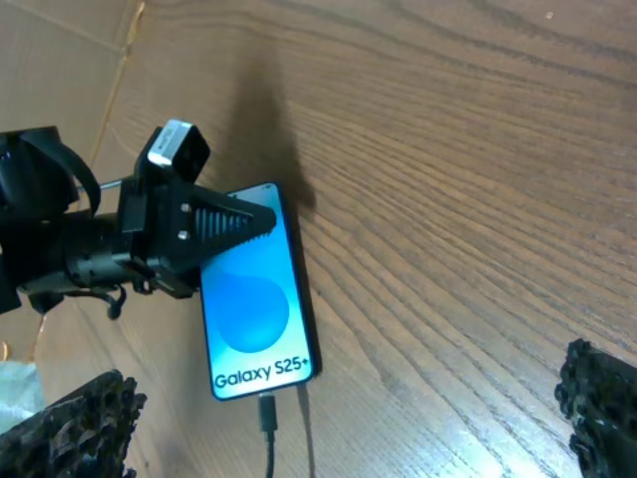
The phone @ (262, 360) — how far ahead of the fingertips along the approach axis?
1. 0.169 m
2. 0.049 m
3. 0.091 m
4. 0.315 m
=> 1
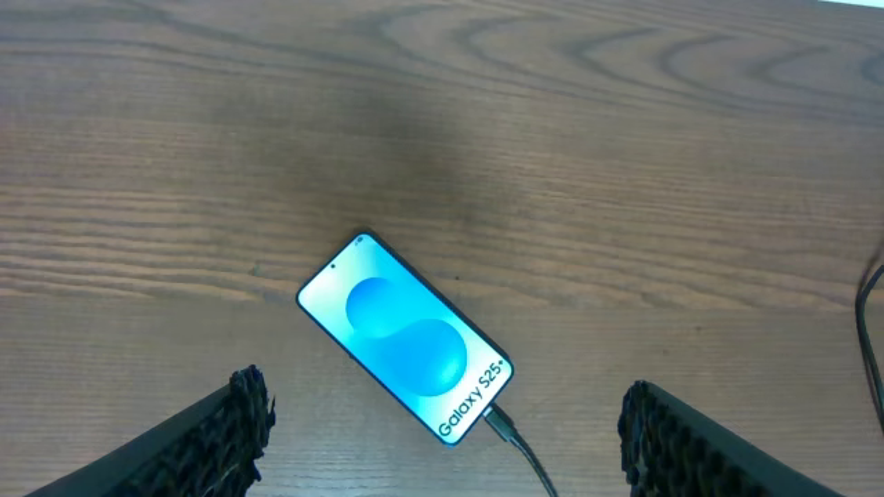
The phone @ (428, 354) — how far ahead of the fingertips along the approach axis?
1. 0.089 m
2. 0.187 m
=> 2
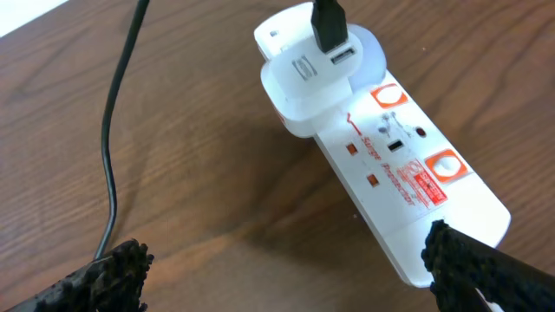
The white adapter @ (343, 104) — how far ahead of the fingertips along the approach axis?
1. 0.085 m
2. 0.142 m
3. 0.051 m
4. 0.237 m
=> 1
